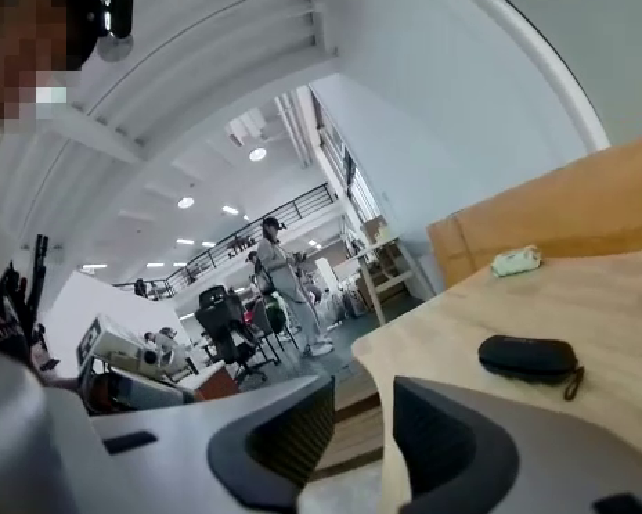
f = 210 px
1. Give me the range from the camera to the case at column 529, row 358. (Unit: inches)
7.1 inches
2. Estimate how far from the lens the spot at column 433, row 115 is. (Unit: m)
0.852 meters
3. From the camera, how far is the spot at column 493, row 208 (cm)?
69.6 centimeters
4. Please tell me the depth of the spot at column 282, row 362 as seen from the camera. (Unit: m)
2.339 meters
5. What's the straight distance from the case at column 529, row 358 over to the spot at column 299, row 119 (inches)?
228.5 inches
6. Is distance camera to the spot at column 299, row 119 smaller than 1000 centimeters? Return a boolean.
true
